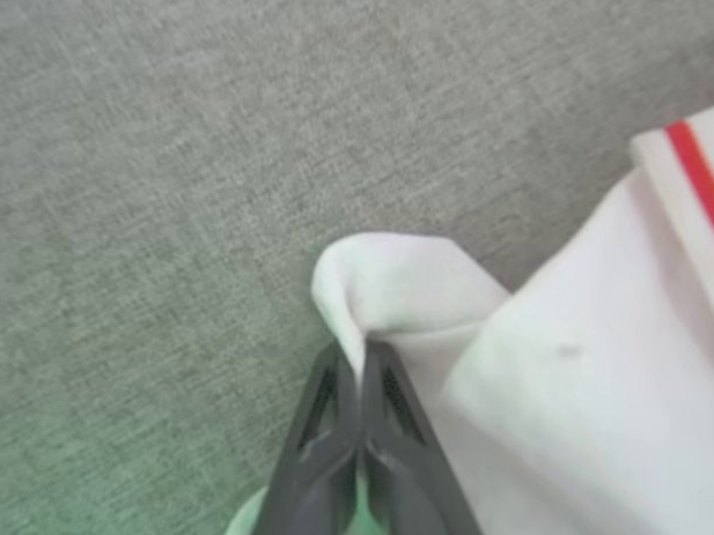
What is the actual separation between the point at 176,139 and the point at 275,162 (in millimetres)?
20

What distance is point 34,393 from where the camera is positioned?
101 millimetres

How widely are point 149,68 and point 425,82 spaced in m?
0.06

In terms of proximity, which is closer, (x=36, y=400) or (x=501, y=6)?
(x=36, y=400)

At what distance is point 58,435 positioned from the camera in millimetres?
101

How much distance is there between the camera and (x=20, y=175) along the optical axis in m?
0.11

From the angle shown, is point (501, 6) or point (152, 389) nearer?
point (152, 389)

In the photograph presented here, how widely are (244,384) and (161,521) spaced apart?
2.8 centimetres

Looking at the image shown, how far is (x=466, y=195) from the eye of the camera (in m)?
0.12

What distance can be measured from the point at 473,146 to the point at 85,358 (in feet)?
0.28

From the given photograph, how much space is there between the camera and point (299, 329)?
0.358 feet

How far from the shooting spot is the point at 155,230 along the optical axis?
109mm

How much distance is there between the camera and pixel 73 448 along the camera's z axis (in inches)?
3.96

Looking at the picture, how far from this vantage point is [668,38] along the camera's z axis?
0.435 feet

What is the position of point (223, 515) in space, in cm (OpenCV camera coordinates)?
(-2.4, 4.4, 10.2)

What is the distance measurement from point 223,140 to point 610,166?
82 millimetres

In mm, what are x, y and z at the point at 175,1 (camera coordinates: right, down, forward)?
(-37, -55, 118)

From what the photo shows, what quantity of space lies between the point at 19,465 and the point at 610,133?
13.4 cm

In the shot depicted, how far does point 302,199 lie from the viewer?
0.11 metres

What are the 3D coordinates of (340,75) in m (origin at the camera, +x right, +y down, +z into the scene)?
(-0.003, -0.040, 0.120)
